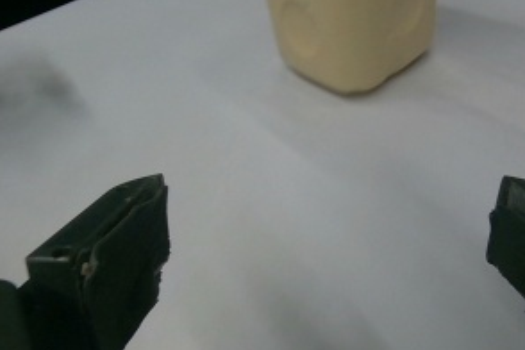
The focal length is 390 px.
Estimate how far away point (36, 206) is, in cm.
22.6
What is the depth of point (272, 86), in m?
0.263
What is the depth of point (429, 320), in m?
0.142
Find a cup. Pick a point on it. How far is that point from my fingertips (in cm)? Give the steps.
Where the fingertips would meet: at (319, 197), depth ~ 11.2 cm
Cup: at (349, 18), depth ~ 19.5 cm
Ahead = object depth - fingertip depth = 19.5 - 11.2 = 8.3 cm
Right of the fingertips ~ 2.2 cm
Down from the fingertips ~ -8.5 cm
Distance = sqrt(ahead**2 + right**2 + down**2) = sqrt(8.3**2 + 2.2**2 + (-8.5)**2) = 12.1 cm
